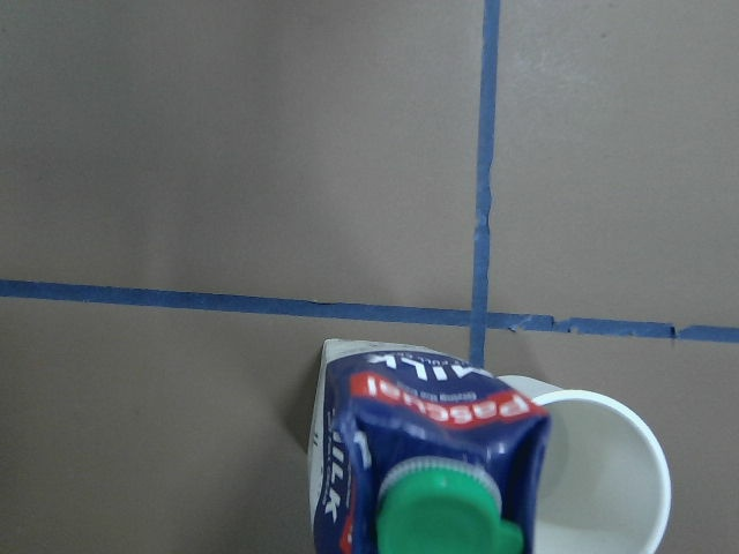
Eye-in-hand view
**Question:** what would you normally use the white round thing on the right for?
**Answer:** holding drinks

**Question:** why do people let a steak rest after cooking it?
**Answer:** resting helps the meat hold on to its juices when you cut it.

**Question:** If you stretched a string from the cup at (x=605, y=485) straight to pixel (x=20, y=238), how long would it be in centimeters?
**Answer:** From the cup at (x=605, y=485) to pixel (x=20, y=238) it is 34.7 centimeters.

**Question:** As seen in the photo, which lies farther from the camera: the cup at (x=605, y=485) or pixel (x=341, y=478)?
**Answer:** Between the cup at (x=605, y=485) and pixel (x=341, y=478), the greater distance from the camera belongs to the cup at (x=605, y=485).

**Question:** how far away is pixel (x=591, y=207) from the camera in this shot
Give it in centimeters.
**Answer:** Pixel (x=591, y=207) is at a depth of 33.6 centimeters.

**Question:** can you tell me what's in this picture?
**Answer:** a blue and white milk carton with a green cap stands next to a white cup on a brownish-grey surface marked with blue tape.

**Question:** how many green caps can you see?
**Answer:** there's just one green cap.

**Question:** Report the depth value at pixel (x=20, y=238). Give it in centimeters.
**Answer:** Measured from the camera, pixel (x=20, y=238) is 30.7 centimeters away.

